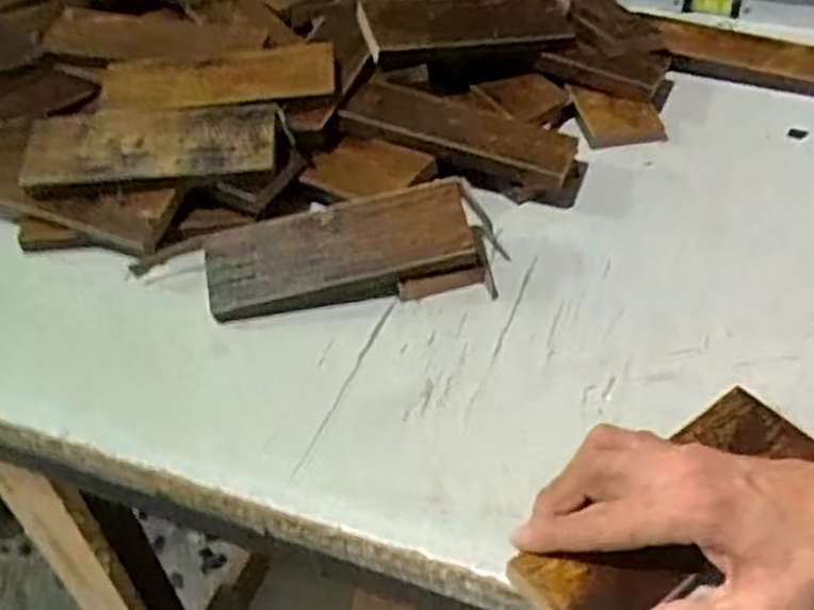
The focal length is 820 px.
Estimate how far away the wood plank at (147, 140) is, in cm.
59.8
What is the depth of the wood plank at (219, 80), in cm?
64.5
